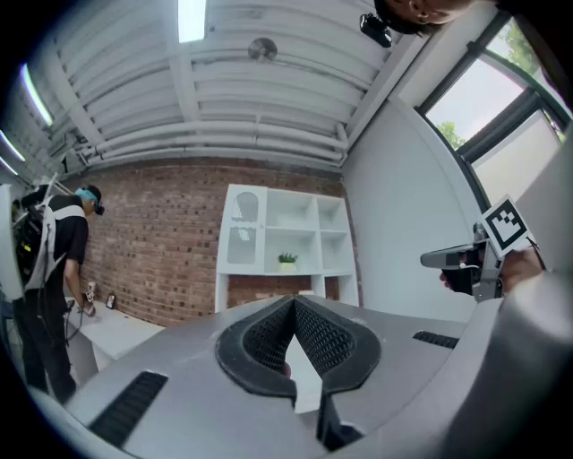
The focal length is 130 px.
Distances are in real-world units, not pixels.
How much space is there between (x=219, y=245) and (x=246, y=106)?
1.496 metres

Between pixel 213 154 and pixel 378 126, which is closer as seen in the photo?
pixel 378 126

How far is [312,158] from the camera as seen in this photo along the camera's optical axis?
1488mm

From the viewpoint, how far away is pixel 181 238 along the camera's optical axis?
1.037 meters

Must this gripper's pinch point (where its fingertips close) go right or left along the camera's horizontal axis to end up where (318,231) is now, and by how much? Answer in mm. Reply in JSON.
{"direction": "right", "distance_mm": 209}

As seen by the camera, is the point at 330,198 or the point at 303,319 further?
the point at 330,198

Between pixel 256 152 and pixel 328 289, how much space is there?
1607mm

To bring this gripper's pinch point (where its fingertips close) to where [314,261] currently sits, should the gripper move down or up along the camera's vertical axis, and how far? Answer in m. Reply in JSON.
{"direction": "down", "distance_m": 0.202}

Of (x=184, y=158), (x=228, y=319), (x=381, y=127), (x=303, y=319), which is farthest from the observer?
(x=184, y=158)

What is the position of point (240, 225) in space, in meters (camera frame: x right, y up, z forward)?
(-0.334, 0.017, 0.885)

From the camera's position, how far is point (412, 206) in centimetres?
83.8

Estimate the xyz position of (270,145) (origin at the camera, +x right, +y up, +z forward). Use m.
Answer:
(-0.198, 0.854, 1.275)

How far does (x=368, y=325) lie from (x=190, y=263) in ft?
4.336

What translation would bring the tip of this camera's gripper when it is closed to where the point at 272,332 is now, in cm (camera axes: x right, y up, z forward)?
(-2.0, -1.6, -3.3)

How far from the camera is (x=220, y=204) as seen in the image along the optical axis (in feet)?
4.025

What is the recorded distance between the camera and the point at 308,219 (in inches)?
47.31

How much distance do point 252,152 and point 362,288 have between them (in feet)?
6.292

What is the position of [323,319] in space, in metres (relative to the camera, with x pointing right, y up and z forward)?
(0.021, -0.056, 0.073)

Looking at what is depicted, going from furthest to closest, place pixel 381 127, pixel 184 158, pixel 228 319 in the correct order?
pixel 184 158
pixel 381 127
pixel 228 319

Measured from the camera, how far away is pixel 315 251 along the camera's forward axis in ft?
3.318

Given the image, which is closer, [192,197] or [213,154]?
[192,197]

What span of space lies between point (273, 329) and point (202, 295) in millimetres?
1214

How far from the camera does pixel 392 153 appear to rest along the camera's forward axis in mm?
975

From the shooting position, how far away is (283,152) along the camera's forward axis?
1423mm

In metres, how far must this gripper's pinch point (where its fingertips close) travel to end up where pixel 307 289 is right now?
1.157

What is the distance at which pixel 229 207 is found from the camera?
90.9 cm

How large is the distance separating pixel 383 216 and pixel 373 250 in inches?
13.61
